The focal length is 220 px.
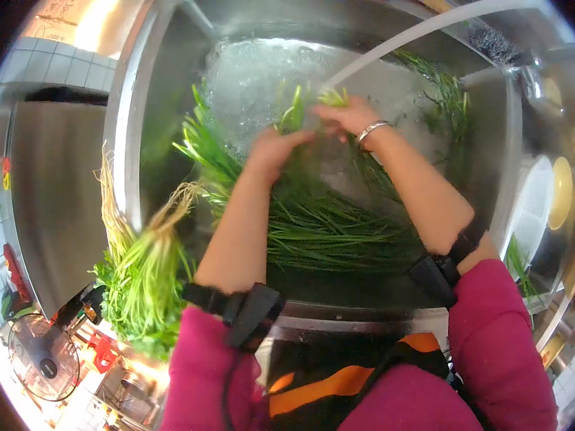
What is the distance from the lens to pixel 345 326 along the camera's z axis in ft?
0.898

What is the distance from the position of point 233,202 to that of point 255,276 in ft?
0.300

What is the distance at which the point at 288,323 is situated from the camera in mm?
276

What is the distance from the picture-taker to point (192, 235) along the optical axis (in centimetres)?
40.2

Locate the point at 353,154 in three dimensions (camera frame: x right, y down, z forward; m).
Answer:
(0.106, -0.100, 0.336)

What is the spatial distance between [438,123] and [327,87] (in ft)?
0.703

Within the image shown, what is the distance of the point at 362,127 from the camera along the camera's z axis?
0.263 metres

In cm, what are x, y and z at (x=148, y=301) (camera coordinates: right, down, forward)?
(-18.9, 11.1, 23.7)

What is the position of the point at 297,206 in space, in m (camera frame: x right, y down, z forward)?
(0.015, -0.014, 0.334)

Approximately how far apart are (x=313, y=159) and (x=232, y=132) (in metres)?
0.135

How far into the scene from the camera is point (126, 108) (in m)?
0.209

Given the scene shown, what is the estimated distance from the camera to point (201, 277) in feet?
0.752

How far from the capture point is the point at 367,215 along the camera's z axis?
337 mm

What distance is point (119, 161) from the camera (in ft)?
0.750

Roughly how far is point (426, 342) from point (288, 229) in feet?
0.850

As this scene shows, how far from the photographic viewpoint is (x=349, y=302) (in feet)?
1.018

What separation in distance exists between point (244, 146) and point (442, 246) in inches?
12.12
